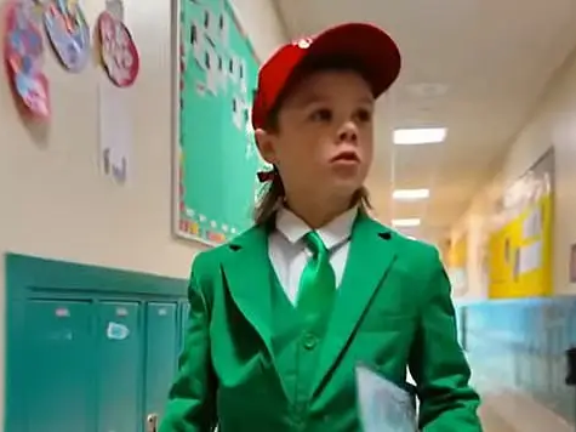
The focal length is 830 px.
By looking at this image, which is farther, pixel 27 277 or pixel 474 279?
pixel 474 279

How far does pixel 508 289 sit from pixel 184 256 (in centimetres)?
532

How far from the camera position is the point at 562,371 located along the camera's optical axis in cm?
446

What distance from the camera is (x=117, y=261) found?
1.23 m

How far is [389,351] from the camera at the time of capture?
803 mm

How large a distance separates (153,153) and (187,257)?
36 cm

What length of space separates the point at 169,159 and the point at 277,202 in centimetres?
66

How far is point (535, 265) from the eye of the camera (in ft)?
17.7

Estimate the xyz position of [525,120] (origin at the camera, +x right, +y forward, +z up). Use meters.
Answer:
(1.76, 6.06, 0.70)

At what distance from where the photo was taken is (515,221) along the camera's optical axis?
6.35m

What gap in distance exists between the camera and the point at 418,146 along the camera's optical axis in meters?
6.70

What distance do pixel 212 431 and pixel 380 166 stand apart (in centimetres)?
625

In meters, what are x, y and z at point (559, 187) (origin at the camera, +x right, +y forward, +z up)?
(1.61, 4.84, 0.17)

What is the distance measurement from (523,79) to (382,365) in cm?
441

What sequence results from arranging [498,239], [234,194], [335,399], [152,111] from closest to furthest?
[335,399]
[152,111]
[234,194]
[498,239]

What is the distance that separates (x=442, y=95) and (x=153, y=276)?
4054 mm

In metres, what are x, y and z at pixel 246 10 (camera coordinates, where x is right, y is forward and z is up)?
(-0.13, 2.60, 0.64)

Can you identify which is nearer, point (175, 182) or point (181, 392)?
point (181, 392)

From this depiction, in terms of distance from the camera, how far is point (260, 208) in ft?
3.06

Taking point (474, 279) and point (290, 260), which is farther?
point (474, 279)

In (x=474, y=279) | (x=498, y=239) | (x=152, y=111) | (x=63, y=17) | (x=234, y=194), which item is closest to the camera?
(x=63, y=17)

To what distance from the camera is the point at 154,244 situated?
146 cm

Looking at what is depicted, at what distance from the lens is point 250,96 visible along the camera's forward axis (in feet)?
8.33
